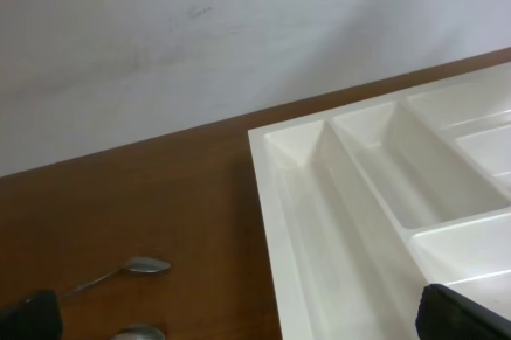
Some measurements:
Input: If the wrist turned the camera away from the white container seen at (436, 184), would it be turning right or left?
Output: left
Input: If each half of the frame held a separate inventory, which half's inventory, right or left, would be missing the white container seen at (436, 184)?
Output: left
